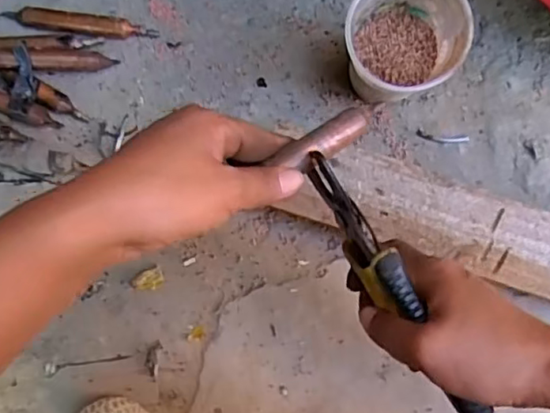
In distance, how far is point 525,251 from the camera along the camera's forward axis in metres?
0.511

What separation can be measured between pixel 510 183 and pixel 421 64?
0.499ft

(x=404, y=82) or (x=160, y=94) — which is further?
(x=160, y=94)

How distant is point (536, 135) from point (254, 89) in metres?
0.262

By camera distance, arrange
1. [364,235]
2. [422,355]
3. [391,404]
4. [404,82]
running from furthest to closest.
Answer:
[391,404] → [404,82] → [364,235] → [422,355]

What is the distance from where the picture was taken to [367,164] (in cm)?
51.4

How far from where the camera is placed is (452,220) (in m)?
0.511

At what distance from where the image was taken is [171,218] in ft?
0.883

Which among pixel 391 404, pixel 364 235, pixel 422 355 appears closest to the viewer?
pixel 422 355

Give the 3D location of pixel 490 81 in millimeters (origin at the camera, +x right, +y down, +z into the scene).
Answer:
(198, -115, 567)

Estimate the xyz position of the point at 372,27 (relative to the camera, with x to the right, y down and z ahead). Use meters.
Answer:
(0.078, -0.145, 0.492)

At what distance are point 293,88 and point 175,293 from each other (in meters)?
0.221

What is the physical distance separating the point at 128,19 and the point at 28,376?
0.349m

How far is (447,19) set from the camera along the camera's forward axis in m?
0.457

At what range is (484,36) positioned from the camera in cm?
57.1

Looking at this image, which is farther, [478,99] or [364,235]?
[478,99]

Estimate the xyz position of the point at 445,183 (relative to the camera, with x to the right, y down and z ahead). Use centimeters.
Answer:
(14.2, -1.9, 51.3)

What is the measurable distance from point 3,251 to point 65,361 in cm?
34.4

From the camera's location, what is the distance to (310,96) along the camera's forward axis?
56.7cm

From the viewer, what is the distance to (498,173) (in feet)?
1.843

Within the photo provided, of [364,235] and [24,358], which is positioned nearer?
[364,235]

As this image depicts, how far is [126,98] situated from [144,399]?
0.281 meters

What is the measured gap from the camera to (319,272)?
21.82 inches
